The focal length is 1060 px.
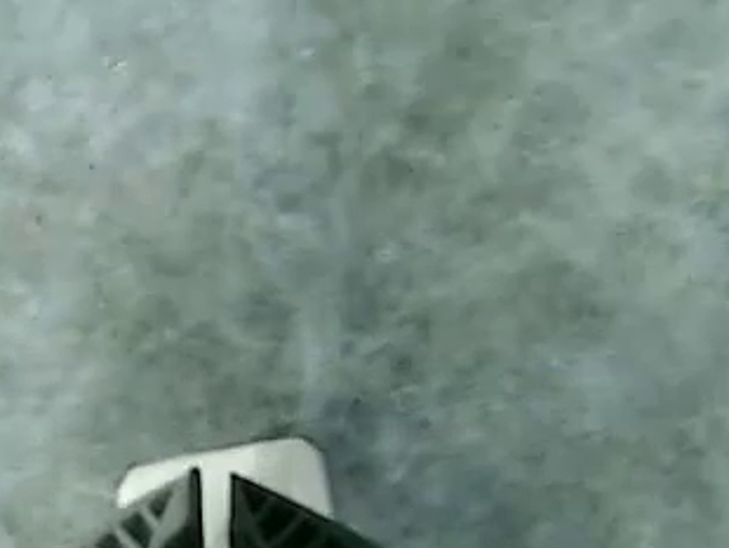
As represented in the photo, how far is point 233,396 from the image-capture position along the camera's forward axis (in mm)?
155

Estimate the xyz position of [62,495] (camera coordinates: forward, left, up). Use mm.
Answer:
(157, 46, -33)

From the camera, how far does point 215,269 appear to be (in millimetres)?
157

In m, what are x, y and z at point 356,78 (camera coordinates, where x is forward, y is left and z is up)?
(0.157, 0.001, 0.028)

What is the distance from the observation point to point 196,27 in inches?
6.40

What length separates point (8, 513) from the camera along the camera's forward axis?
15.9 centimetres

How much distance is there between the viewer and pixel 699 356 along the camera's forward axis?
0.472ft

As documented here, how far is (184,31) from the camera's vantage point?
16.3 centimetres

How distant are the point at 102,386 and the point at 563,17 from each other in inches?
3.38

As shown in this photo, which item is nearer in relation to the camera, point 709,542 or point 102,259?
point 709,542

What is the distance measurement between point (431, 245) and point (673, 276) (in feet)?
0.108

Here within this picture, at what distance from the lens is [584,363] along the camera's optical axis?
0.481 feet

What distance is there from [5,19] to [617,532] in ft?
0.398

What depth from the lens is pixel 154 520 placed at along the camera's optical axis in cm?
11.1

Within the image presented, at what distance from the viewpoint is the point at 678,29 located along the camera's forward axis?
0.149 metres

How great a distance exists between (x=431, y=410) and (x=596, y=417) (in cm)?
2.2

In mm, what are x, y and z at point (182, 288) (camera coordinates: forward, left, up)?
(158, 27, -2)

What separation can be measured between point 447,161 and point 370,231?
0.015 m

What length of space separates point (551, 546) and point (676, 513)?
1.7cm
